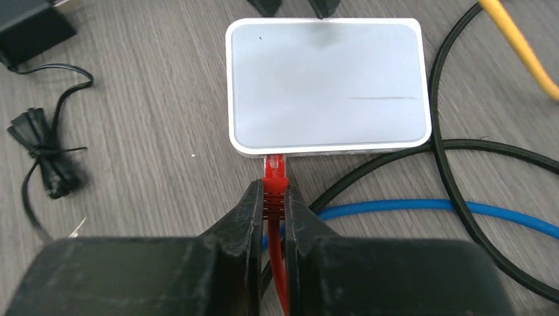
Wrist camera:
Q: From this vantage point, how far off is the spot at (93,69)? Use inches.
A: Estimated at 7.5 inches.
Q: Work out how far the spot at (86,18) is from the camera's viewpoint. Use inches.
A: Its depth is about 8.0 inches.
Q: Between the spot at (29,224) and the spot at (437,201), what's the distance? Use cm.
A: It comes to 23.4 centimeters.
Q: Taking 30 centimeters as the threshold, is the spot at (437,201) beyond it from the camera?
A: no
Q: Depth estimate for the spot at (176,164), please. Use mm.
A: Approximately 173 millimeters.
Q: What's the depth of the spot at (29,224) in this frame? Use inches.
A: Around 6.4 inches.
